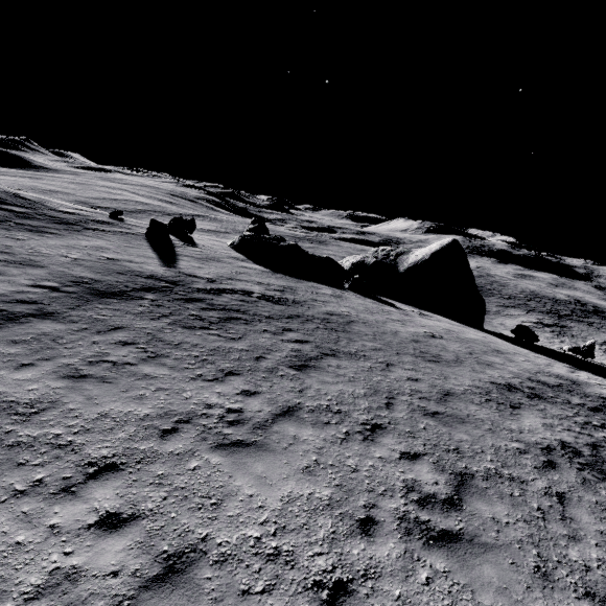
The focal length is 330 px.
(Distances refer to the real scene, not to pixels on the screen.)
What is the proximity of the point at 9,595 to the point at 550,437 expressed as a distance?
39.3 ft

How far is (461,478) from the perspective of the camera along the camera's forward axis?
7.26m

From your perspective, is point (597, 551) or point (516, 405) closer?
point (597, 551)

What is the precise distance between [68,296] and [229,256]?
42.1 ft

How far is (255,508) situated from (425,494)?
3.40m

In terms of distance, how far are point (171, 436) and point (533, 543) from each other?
6991 millimetres

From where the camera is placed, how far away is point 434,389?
36.1ft

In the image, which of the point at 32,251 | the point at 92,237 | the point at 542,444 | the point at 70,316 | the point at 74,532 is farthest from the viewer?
the point at 92,237

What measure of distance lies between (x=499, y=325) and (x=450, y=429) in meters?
46.0

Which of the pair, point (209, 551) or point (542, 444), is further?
point (542, 444)

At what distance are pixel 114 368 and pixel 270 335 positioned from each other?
5270mm

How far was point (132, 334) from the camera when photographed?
10.3 meters

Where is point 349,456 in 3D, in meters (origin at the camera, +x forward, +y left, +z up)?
(7.20, -1.00, -3.29)

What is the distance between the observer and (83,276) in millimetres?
14026

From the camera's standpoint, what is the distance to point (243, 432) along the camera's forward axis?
7255 millimetres

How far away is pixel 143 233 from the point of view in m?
23.9

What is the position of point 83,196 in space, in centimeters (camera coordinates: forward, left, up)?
(7621, 5011, 2418)

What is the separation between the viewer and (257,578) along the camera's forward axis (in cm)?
452

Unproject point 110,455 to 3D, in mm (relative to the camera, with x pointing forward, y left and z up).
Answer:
(5952, 3422, -2702)

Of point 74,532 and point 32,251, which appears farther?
point 32,251

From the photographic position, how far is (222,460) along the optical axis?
6369 millimetres

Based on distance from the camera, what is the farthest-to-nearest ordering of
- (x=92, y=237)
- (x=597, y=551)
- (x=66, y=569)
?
(x=92, y=237) → (x=597, y=551) → (x=66, y=569)

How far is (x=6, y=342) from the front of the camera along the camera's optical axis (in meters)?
8.60
